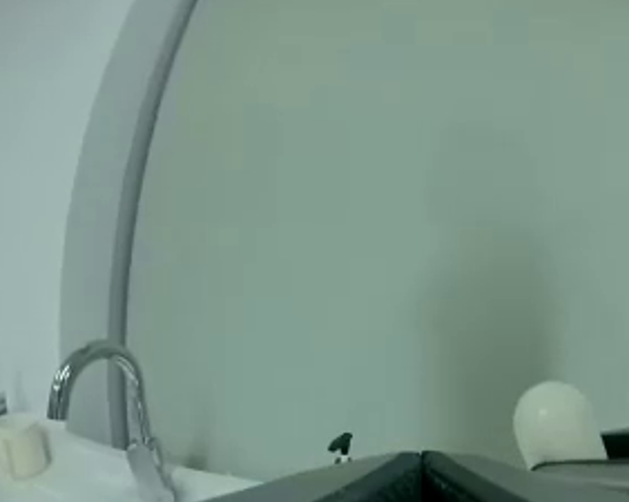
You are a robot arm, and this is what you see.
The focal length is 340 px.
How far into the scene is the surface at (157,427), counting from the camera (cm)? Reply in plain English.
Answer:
The estimated depth of the surface at (157,427) from the camera is 73.5 centimeters.
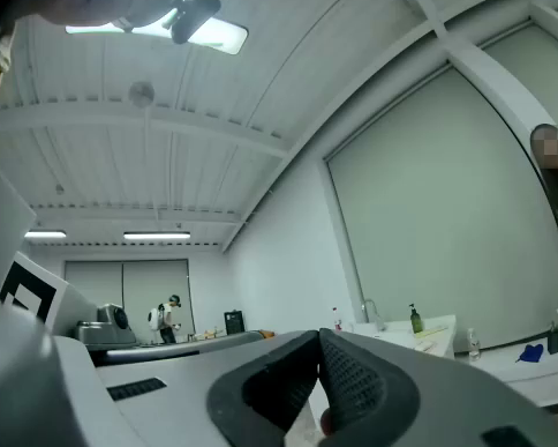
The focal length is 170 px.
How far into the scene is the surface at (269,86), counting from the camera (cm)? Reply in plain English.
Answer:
The estimated depth of the surface at (269,86) from the camera is 153.0 centimeters.
